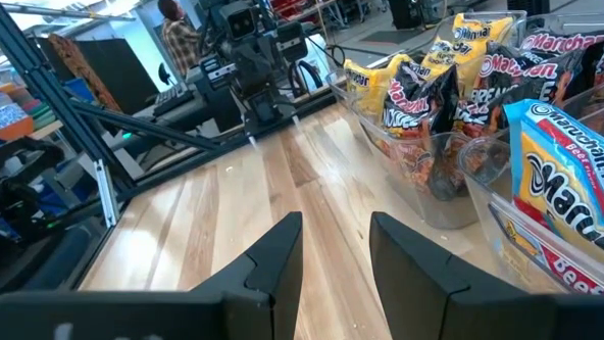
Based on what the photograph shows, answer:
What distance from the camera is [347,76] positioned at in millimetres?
471

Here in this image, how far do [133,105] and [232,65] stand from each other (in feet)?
12.874

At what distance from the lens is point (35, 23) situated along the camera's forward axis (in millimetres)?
3627

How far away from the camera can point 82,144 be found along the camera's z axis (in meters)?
0.685

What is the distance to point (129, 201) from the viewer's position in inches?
27.82

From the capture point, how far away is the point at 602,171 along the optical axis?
139 mm

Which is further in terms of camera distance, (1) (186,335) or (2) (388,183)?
(2) (388,183)

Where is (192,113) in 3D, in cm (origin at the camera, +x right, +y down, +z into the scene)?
(-39.9, -20.4, 120.5)

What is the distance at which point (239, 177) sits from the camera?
1.917ft

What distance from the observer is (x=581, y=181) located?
143 mm

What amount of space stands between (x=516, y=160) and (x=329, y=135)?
411 mm

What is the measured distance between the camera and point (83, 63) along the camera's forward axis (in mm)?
3258

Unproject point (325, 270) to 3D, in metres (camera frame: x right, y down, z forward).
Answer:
(0.024, 0.098, 0.324)

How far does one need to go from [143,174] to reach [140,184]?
3.3 cm

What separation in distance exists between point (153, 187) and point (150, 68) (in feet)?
13.702

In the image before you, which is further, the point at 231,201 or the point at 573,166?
the point at 231,201

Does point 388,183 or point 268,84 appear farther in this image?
point 268,84

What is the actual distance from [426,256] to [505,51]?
34.8cm

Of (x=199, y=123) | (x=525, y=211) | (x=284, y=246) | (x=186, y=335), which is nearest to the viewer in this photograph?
(x=186, y=335)

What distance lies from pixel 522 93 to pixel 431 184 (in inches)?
4.67

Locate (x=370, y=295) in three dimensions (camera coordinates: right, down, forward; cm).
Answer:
(5.9, 10.7, 28.0)

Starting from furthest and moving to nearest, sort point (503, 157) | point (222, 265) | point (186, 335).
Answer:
point (222, 265) > point (503, 157) > point (186, 335)

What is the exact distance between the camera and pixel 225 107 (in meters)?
1.127
